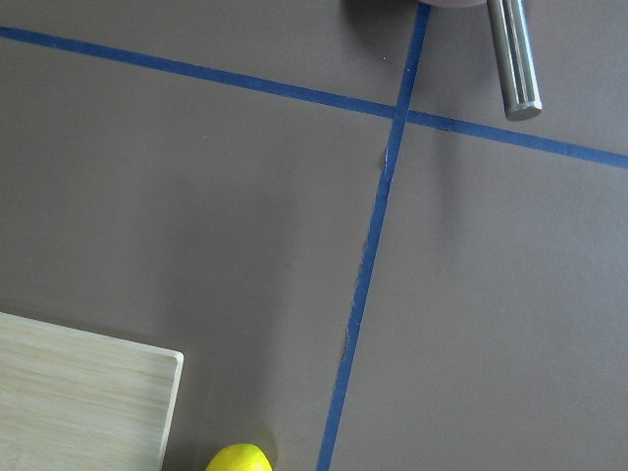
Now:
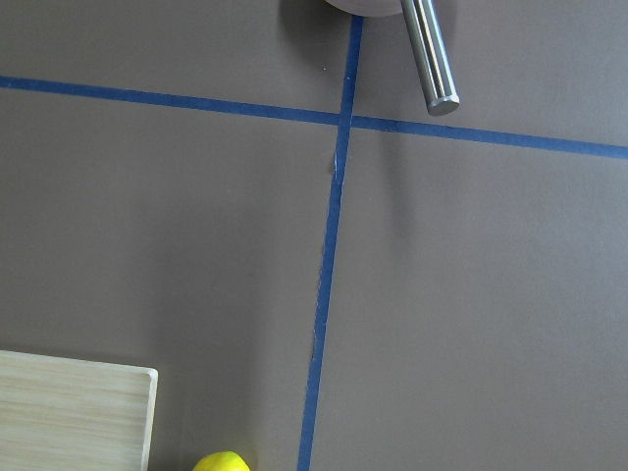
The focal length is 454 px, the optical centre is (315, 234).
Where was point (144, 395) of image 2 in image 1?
[169, 379]
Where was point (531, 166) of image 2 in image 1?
[591, 181]
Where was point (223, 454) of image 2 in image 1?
[245, 447]
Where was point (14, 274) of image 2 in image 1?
[45, 242]
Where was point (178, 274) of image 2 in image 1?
[213, 258]
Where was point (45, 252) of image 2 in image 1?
[79, 223]
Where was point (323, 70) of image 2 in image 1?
[382, 59]
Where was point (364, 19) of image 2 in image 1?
[431, 8]
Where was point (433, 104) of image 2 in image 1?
[513, 109]
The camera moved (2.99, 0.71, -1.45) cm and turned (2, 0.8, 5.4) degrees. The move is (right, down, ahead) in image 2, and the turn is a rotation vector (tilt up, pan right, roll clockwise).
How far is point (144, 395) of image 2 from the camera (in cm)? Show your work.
Same point in image 1: (169, 379)
Lens distortion: small
Without the rotation = (169, 379) rotated by (-2, -0.8, -5.4) degrees = (175, 411)
Shift in x = 175 − 144 = 31 px
Pixels from centre = 175 − 315 = -140 px
Depth = (focal length × move right − pixels from centre × move ahead) / shift = (454 × 2.99 − (-140) × (-1.45)) / 31 = (1357.46 − 203) / 31 = 1154.46 / 31 = 37.2 cm
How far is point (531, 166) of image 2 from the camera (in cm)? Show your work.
Same point in image 1: (591, 181)
Lens distortion: small
Without the rotation = (591, 181) rotated by (-2, -0.8, -5.4) degrees = (576, 172)
Shift in x = 576 − 531 = 45 px
Pixels from centre = 576 − 315 = 261 px
Depth = (focal length × move right − pixels from centre × move ahead) / shift = (454 × 2.99 − 261 × (-1.45)) / 45 = (1357.46 − (-378.45)) / 45 = 1735.91 / 45 = 38.6 cm
